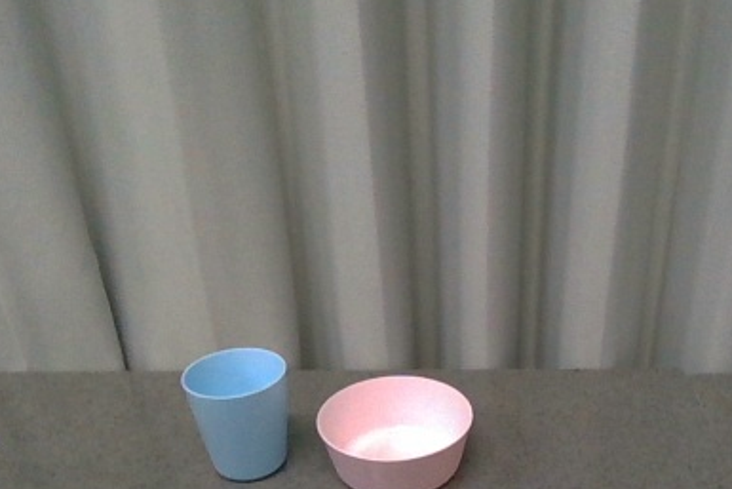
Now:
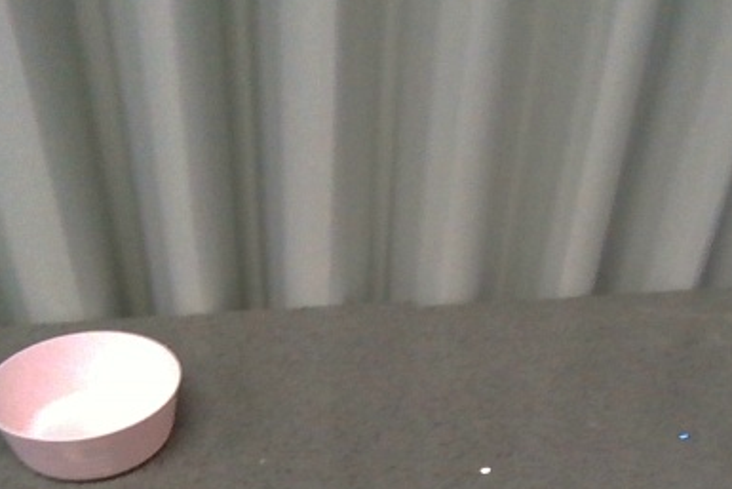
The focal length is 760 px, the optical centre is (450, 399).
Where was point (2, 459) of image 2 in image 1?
[324, 475]
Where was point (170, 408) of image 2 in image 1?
[461, 444]
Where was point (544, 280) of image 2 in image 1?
out of view
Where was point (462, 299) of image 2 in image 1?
[730, 369]
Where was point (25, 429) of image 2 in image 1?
[347, 448]
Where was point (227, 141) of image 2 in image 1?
[521, 218]
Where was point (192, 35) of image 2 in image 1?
[503, 129]
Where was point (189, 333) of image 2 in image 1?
[474, 385]
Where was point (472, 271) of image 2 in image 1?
out of view
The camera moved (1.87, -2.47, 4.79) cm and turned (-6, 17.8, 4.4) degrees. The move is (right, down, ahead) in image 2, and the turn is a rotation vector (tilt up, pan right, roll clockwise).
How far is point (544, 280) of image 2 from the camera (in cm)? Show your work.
In image 1: out of view, so can't triangulate
Depth ≈ 74.7 cm
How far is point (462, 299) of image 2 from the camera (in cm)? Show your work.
In image 1: (730, 369)
Lens distortion: small
Without the rotation = (730, 369) rotated by (6, -17.8, -4.4) degrees = (478, 281)
Disparity in y = 281 - 299 = -18 px
Pixels from centre = 281 - 399 = -118 px
Depth = (focal length · move down - pixels from centre · move ahead) / disparity = (760 · (-2.47) - (-118) · 4.79) / (-18) = (-1877.2 - (-565.22)) / (-18) = -1311.98 / (-18) = 72.9 cm
